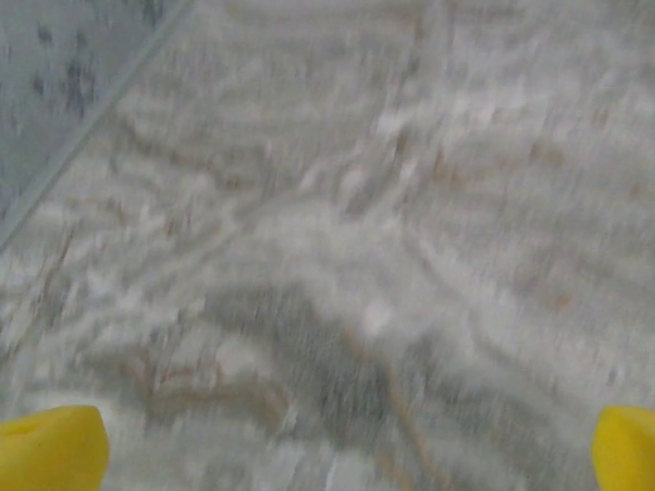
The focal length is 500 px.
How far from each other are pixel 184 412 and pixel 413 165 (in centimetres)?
14.1

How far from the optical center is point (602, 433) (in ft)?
0.289

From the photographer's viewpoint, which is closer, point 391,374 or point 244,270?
point 391,374

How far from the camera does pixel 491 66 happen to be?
0.257 m

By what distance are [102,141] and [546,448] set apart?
10.12 inches

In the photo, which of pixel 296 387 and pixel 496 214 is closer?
pixel 296 387

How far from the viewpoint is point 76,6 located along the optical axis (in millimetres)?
352

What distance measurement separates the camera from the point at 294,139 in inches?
9.80

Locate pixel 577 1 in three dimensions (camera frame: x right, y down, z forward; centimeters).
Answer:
(14.4, -14.0, 27.8)

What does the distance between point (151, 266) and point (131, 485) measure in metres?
0.089

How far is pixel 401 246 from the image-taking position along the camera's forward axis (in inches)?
7.92

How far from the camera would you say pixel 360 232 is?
20.9cm

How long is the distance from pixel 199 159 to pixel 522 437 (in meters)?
0.191

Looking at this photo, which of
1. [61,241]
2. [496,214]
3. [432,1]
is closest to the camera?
[496,214]

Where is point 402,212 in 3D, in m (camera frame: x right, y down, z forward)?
(0.032, -0.014, 0.211)

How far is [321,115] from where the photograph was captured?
25.6 centimetres

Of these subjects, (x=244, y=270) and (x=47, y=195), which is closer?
(x=244, y=270)

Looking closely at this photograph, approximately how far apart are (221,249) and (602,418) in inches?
6.39

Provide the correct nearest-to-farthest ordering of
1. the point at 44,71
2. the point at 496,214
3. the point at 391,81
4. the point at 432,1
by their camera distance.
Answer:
the point at 496,214
the point at 391,81
the point at 432,1
the point at 44,71

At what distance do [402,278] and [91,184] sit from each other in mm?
168

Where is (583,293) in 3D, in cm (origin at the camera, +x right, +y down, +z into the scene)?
(9.3, 1.8, 17.6)

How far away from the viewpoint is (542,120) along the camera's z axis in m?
0.229

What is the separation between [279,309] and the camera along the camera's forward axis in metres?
0.194
